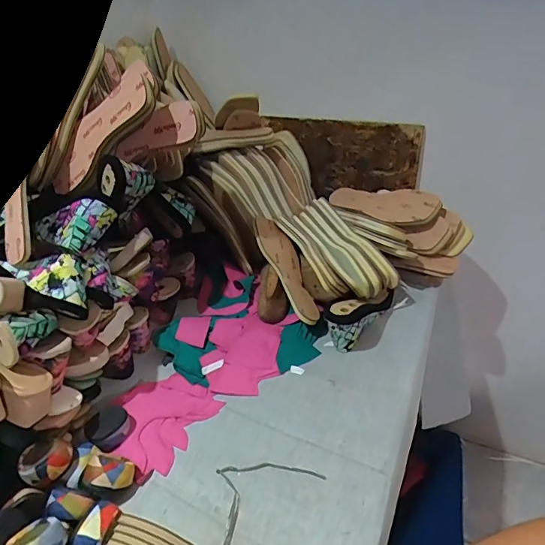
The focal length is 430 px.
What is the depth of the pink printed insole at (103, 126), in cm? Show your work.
Endpoints: (151, 76), (53, 187)
Physical span ≈ 22.4 cm
Span in the image = √((151 - 53)² + (187 - 76)²) = 148 px
Depth = focal length · physical span / span in the image = 430 · 22.4 / 148 = 65.1 cm
